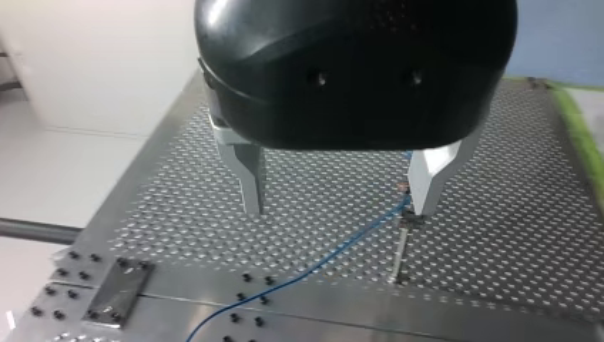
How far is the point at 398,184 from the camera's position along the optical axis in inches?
28.64

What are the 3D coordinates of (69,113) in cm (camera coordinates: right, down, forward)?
(-104.9, -31.5, 191.8)

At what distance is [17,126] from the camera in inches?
79.68

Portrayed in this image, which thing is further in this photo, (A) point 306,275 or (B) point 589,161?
(B) point 589,161

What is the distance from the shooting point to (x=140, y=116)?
187.0cm

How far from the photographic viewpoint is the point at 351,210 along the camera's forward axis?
0.680 meters

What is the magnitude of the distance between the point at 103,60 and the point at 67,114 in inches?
15.11

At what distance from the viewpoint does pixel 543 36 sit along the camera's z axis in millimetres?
992

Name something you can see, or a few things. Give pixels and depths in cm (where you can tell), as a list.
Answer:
- blue cable (335, 252)
- clip post (401, 245): 53.8 cm

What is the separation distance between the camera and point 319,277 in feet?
1.908

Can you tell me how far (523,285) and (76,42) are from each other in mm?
1747

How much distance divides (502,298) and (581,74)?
739 millimetres

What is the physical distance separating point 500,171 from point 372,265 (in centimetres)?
32.5

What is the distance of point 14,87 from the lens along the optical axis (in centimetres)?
212.3

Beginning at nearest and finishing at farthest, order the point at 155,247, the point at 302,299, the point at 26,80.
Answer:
1. the point at 302,299
2. the point at 155,247
3. the point at 26,80

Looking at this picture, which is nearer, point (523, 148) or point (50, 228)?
point (50, 228)

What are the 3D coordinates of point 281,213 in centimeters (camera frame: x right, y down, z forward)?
(-4.0, 4.4, 67.1)

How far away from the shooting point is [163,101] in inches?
70.91
